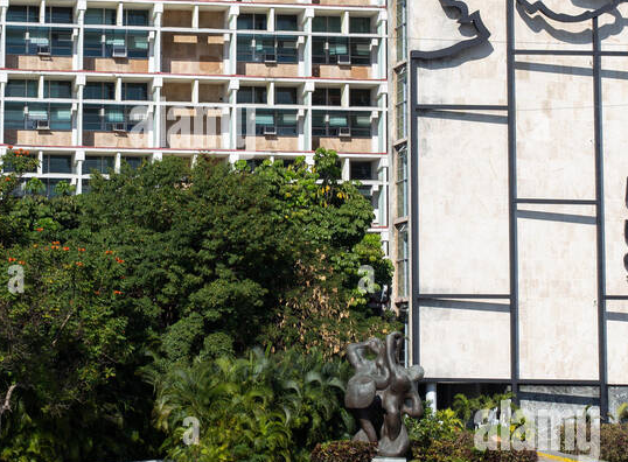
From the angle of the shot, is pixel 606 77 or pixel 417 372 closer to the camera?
pixel 417 372

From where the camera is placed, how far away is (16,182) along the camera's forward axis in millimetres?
59144

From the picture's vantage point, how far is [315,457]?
2164 inches

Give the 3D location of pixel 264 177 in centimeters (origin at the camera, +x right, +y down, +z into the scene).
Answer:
(-275, -293, 7844)

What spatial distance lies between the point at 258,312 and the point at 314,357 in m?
5.99

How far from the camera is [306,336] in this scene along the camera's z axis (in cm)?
6355

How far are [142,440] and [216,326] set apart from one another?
5.77 m

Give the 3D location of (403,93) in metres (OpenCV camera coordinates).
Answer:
(4.55, -7.04, 73.34)

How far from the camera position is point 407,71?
7011 cm

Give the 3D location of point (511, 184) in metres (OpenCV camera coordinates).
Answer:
(9.35, -2.21, 68.51)

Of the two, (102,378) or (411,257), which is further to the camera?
(411,257)

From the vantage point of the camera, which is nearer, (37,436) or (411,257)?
(37,436)

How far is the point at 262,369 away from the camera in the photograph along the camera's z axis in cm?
5565

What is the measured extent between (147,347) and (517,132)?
21.8 metres

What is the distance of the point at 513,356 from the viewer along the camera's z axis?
68.7m

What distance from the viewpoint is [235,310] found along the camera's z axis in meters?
61.1

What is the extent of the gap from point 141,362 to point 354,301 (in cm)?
1636

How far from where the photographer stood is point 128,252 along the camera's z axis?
61697mm

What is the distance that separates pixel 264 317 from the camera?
63.8 meters

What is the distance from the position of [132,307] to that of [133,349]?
2.07 meters

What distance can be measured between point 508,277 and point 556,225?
11.5ft
